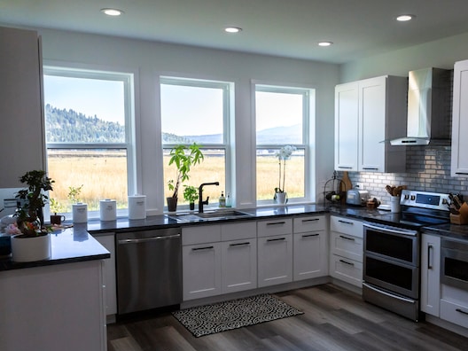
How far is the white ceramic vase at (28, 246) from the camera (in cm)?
252.9
